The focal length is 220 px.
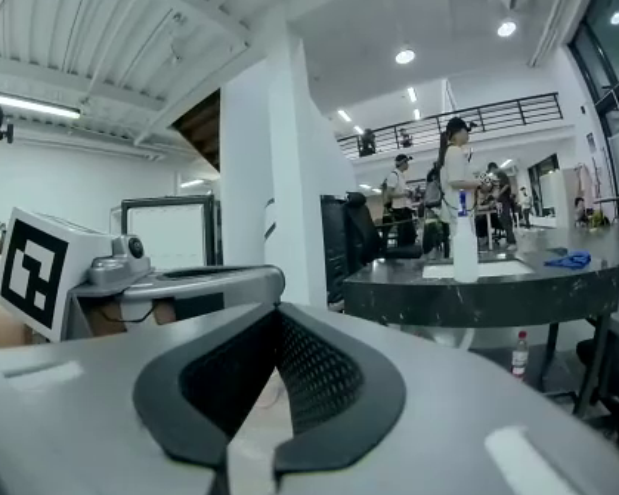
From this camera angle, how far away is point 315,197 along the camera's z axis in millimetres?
1345

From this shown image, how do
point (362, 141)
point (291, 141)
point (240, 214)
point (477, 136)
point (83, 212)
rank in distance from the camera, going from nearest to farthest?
point (291, 141)
point (240, 214)
point (83, 212)
point (477, 136)
point (362, 141)

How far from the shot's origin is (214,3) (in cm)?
96.2

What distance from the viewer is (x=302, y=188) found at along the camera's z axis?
4.002ft

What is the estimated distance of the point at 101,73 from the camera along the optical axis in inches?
50.72

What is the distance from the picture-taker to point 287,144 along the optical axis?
48.01 inches

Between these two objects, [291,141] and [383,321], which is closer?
[383,321]

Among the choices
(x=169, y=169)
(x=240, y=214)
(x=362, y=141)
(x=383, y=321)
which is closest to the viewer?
(x=383, y=321)

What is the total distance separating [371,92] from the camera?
603.9 cm

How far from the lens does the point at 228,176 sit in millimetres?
1821

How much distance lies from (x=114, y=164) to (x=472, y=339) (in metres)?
4.799

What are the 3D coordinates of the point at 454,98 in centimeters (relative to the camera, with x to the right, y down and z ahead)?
(431.2, -401.4, 497.6)

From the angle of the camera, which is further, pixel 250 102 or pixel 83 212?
pixel 83 212

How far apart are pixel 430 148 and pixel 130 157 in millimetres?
6924

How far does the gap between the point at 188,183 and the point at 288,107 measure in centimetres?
380.0

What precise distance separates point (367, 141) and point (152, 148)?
19.006ft

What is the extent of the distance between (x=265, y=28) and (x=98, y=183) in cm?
365.8

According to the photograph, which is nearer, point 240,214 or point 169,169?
point 240,214

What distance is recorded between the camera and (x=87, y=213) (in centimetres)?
261.8

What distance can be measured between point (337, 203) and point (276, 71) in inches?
45.98

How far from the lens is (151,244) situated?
72.9cm

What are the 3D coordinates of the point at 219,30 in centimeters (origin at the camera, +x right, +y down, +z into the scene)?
(-66.7, -165.0, 112.2)

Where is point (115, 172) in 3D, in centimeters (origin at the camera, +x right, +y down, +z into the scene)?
(-338.7, -119.0, 290.5)
